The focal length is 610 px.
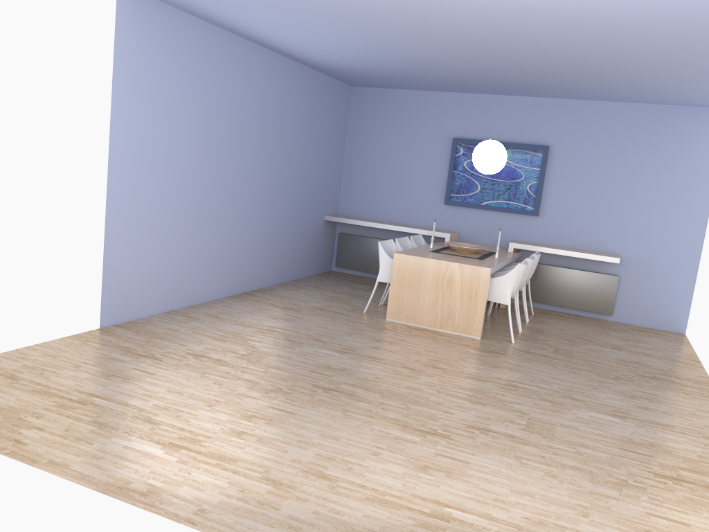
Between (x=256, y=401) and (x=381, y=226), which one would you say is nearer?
(x=256, y=401)

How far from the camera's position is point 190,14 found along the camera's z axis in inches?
213

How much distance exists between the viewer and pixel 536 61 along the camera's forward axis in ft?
18.9

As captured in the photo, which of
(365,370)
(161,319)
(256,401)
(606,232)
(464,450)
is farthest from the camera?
(606,232)

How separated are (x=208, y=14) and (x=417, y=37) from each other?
6.01ft

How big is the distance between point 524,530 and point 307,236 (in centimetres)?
593

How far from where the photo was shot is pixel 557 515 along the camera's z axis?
9.55 feet

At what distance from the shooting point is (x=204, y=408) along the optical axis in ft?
12.1

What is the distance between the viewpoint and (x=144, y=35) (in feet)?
16.3

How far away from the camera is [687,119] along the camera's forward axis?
7.26m

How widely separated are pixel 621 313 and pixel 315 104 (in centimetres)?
470

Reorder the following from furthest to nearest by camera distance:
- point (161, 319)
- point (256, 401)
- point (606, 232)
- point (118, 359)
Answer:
point (606, 232) → point (161, 319) → point (118, 359) → point (256, 401)

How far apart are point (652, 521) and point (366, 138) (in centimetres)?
673

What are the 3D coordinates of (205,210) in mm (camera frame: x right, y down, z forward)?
(-1481, -546, 6096)

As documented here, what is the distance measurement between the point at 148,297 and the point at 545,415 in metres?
3.51

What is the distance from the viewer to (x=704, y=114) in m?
7.19

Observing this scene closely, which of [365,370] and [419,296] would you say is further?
[419,296]

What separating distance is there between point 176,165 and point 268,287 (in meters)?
2.29

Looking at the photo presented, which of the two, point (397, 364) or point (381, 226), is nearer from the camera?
point (397, 364)

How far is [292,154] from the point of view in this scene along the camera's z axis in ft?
24.7

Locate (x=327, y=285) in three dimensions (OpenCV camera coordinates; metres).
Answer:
(-0.35, 0.25, 8.04)

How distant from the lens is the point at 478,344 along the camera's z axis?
19.3 feet

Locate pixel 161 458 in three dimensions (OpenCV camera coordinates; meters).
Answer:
(-0.95, 0.95, 3.03)
